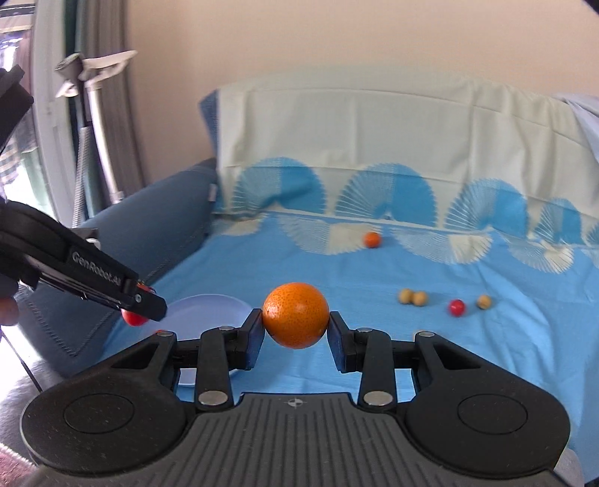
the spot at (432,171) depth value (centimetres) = 62.5
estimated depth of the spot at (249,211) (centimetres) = 73.7
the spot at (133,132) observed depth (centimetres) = 91.2
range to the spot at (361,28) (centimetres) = 58.5
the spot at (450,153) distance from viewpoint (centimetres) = 59.8
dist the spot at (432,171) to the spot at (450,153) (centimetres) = 6.9
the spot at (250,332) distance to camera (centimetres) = 10.3
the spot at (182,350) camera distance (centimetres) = 8.6
